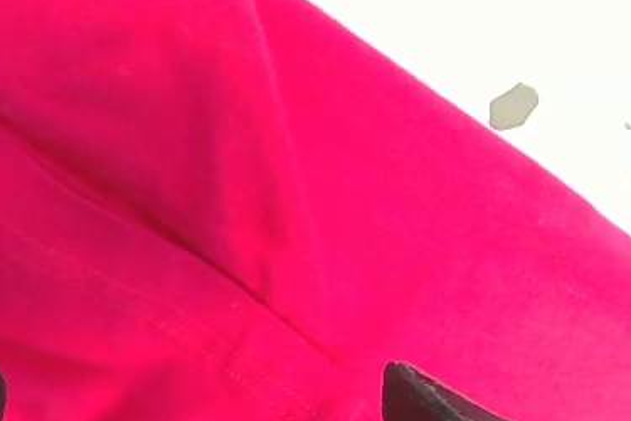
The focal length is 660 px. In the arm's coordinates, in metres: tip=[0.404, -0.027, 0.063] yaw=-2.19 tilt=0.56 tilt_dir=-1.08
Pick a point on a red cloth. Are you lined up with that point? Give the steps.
Red cloth: pixel (4, 117)
Going straight down, the gripper lands at: (152, 301)
Error right in the image ≈ -0.036 m
Error up in the image ≈ 0.054 m
Image right, in the arm's axes = (cos(yaw), sin(yaw)) = (cos(-2.19), sin(-2.19)) = (-0.580, -0.814)
Image up, in the arm's axes = (-sin(yaw), cos(yaw)) = (0.814, -0.580)
Move = error right × image right + error up × image up = -0.036 × (-0.580, -0.814) + 0.054 × (0.814, -0.580) = (0.065, -0.002) m
New position = tip + move = (0.404, -0.027) + (0.065, -0.002) = (0.469, -0.029) m
Length of the move = √(0.065² + (-0.002)²) = 0.065 m
Lined up (within 0.02 m)? 0.065 ≥ 0.02, so no
